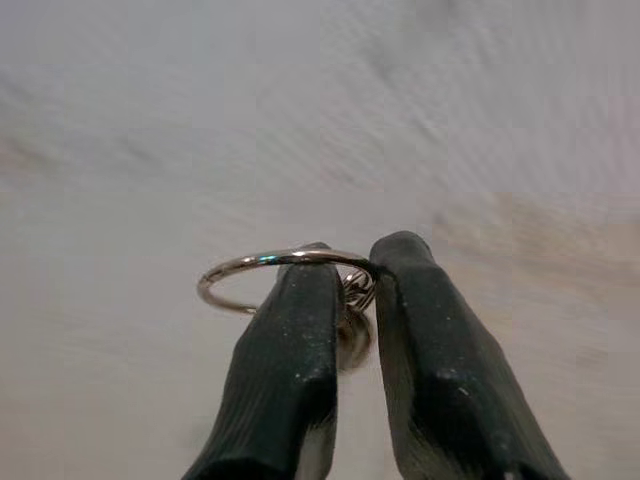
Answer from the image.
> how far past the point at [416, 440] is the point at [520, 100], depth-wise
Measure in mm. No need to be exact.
67
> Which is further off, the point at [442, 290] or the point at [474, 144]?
point at [474, 144]
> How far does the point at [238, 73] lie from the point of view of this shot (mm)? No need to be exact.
141
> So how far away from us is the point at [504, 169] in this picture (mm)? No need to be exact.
141
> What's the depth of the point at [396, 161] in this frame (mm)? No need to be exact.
143
